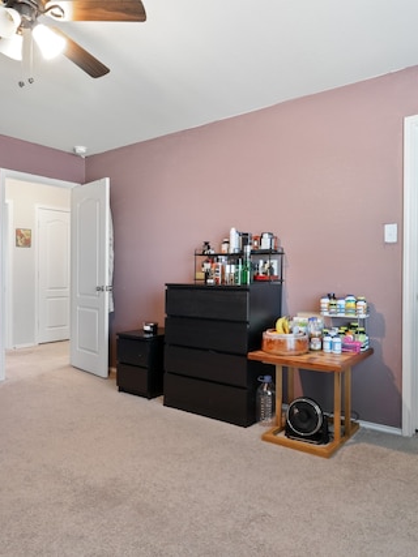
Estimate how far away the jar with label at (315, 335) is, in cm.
281.2
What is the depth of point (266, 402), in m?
2.99
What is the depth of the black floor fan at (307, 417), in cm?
256.6
